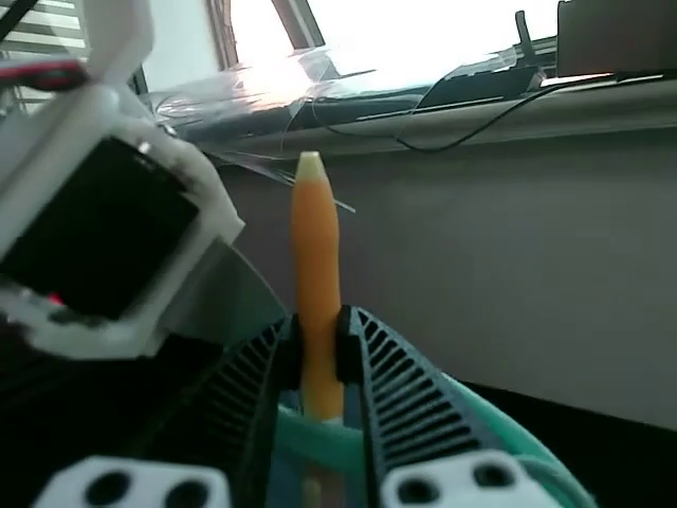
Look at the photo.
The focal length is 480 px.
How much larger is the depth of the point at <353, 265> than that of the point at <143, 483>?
The additional distance from the camera to the point at <353, 265>, beyond the point at <143, 483>, is 47.4 centimetres.
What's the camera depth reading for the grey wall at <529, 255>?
Judging by eye, the grey wall at <529, 255> is 41.5 centimetres from the camera.
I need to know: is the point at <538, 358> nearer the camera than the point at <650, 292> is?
Nope.
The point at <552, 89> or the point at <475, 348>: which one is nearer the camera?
For the point at <552, 89> versus the point at <475, 348>, closer to the camera is the point at <552, 89>.
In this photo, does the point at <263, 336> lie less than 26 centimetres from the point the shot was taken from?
Yep.
